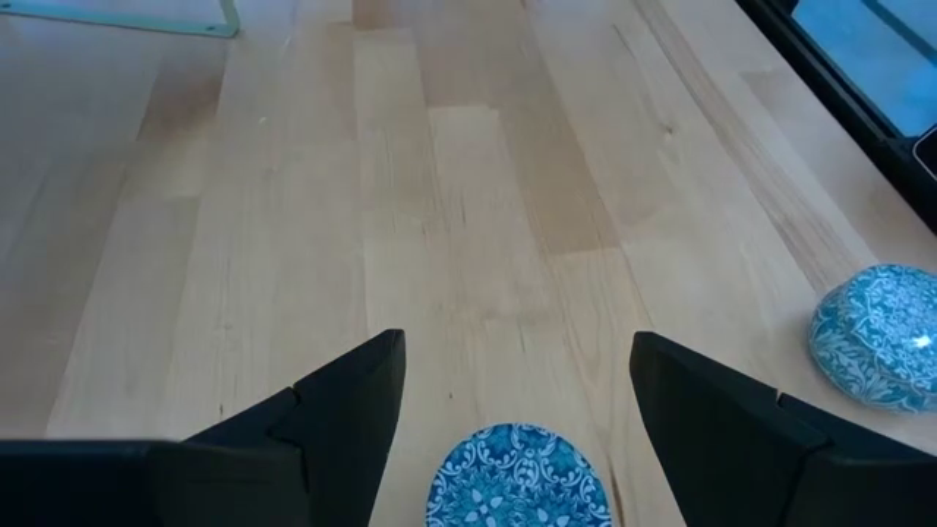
Operator: gripper cam: up or down to line up with the blue patterned tin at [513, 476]?
Robot: down
Operator: How far must the end effector move forward until its tips are level with the blue patterned tin in cm? Number only.
Robot: 3.5
